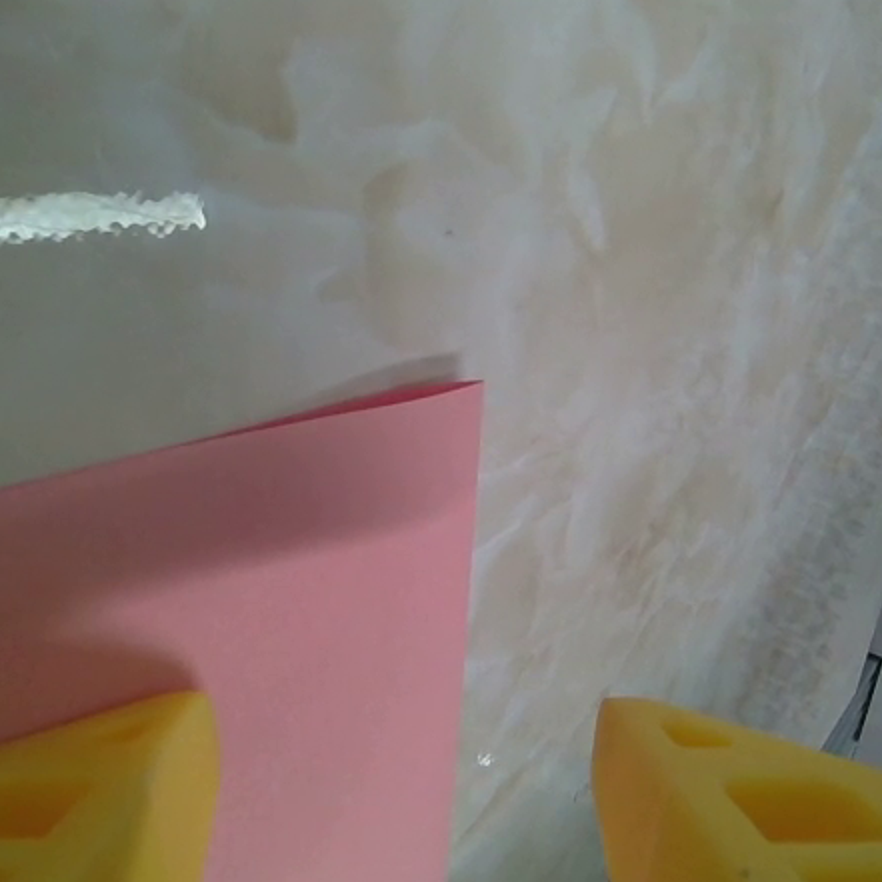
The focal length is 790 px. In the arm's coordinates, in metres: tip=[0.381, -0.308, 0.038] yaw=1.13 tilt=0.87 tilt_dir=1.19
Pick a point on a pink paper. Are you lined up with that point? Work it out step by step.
Pink paper: pixel (277, 569)
Going straight down, the gripper lands at: (299, 664)
Error right in the image ≈ -0.002 m
Error up in the image ≈ 0.016 m
Image right, in the arm's axes = (cos(yaw), sin(yaw)) = (cos(1.13), sin(1.13)) = (0.427, 0.904)
Image up, in the arm's axes = (-sin(yaw), cos(yaw)) = (-0.904, 0.427)
Move = error right * image right + error up * image up = -0.002 * (0.427, 0.904) + 0.016 * (-0.904, 0.427) = (-0.015, 0.005) m
Target = tip + move = (0.381, -0.308) + (-0.015, 0.005) = (0.366, -0.303) m
Length of the move = sqrt((-0.015)^2 + 0.005^2) = 0.016 m
Lined up (within 0.02 m)? 0.016 < 0.02, so yes
